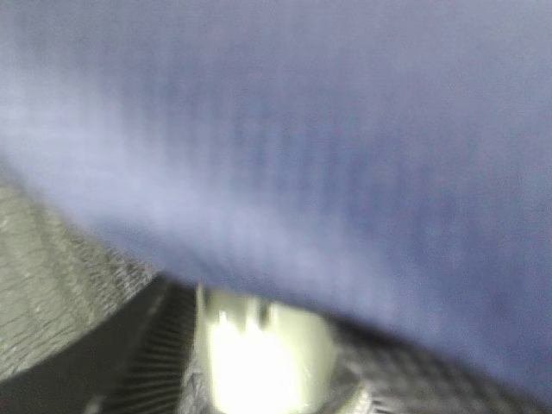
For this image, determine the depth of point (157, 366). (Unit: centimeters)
approx. 7.2 centimeters

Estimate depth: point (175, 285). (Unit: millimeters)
approx. 96 millimeters

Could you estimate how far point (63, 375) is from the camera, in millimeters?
approx. 65 millimeters

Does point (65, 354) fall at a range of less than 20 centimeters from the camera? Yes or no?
yes

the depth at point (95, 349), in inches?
approx. 2.9 inches

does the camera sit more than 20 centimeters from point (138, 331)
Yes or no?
no

